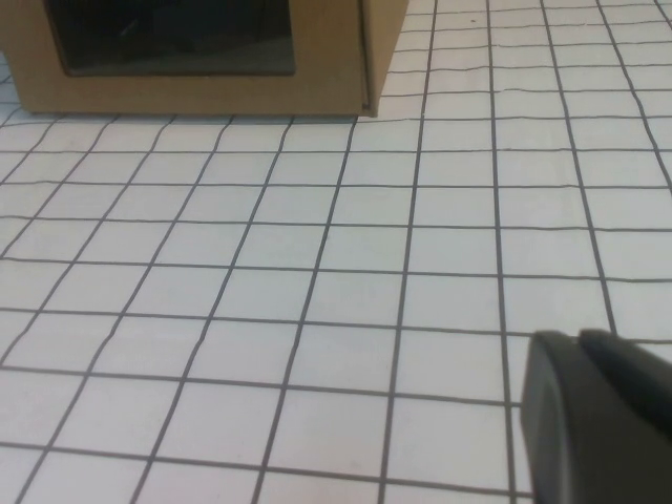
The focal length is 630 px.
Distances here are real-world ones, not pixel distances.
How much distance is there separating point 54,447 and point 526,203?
0.898 ft

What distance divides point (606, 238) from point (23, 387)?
0.300 meters

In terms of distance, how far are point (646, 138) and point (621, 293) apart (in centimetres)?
15.0

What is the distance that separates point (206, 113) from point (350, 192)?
14.9 centimetres

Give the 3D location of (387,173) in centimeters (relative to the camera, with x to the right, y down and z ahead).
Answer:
(3.8, -5.5, 40.5)

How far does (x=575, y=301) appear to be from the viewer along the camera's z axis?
30.5 cm

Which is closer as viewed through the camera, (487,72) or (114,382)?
(114,382)

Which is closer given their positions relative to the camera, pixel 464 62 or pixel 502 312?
pixel 502 312

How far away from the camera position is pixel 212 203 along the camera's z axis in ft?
1.313

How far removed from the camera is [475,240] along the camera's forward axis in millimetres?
346

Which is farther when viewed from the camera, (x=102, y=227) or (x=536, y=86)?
(x=536, y=86)

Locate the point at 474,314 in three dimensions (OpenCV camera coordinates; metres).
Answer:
(0.070, 0.027, 0.305)

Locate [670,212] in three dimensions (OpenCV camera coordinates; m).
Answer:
(0.186, -0.025, 0.348)

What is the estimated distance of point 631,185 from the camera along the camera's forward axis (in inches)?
14.58

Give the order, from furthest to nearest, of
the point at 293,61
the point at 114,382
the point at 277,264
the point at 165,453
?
the point at 293,61
the point at 277,264
the point at 114,382
the point at 165,453

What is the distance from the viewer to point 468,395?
0.888 ft

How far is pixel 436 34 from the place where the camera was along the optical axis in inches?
22.17

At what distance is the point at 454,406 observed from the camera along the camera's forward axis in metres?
0.267

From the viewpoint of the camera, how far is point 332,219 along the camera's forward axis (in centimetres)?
37.4

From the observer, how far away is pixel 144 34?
17.71 inches

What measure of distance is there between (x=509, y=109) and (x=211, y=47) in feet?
0.700

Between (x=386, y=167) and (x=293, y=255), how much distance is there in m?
0.100

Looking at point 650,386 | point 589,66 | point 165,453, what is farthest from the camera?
point 589,66
